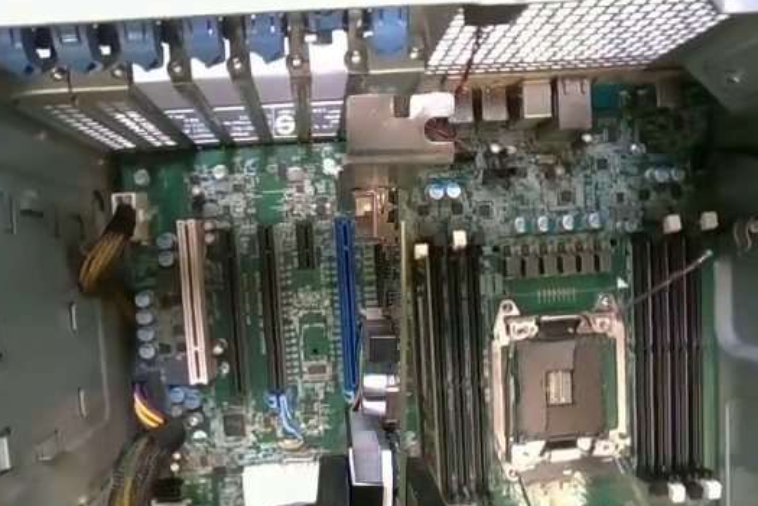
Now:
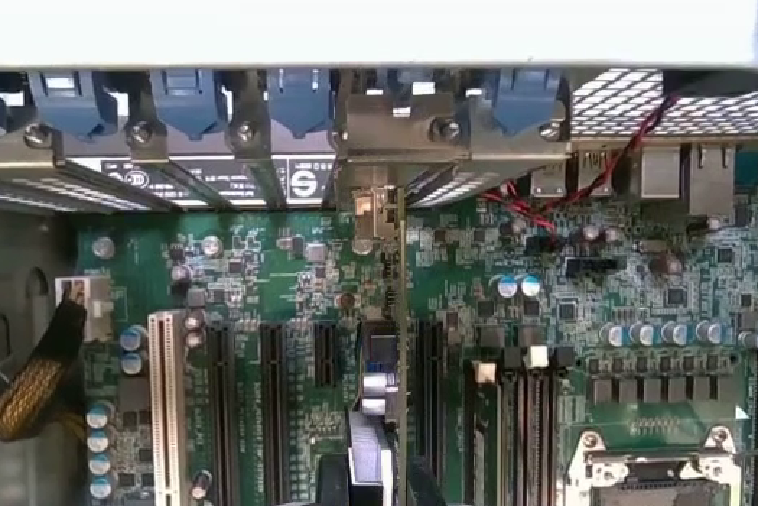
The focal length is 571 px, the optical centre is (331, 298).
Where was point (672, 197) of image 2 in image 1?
[546, 116]
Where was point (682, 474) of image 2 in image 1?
[578, 330]
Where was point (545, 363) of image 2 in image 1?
[464, 243]
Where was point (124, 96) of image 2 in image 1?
[167, 45]
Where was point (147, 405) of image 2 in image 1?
[178, 289]
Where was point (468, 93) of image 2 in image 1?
[365, 34]
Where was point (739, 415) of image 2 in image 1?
[621, 284]
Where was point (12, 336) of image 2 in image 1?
[85, 231]
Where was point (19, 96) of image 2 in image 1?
[109, 47]
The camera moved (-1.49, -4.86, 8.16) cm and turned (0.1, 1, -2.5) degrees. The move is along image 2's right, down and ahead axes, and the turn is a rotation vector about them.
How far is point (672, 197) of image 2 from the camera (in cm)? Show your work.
Match in image 1: (546, 116)
Lens distortion: small
Without the rotation = (546, 116) rotated by (-0.1, -1, 2.5) degrees = (542, 128)
Parallax in x = 542 - 672 = -130 px
Pixels from centre = 542 - 331 = 211 px
Depth = (focal length * move right - pixels from centre * move ahead) / parallax = (571 * (-1.49) - 211 * 8.16) / (-130) = (-850.79 - 1721.76) / (-130) = -2572.55 / (-130) = 19.8 cm
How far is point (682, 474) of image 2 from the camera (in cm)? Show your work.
Match in image 1: (578, 330)
Lens distortion: small
Without the rotation = (578, 330) rotated by (-0.1, -1, 2.5) degrees = (565, 341)
Parallax in y = 341 - 474 = -133 px
Pixels from centre = 341 - 298 = 43 px
Depth = (focal length * move down - pixels from centre * move ahead) / parallax = (571 * (-4.86) - 43 * 8.16) / (-133) = (-2775.06 - 350.88) / (-133) = -3125.94 / (-133) = 23.5 cm
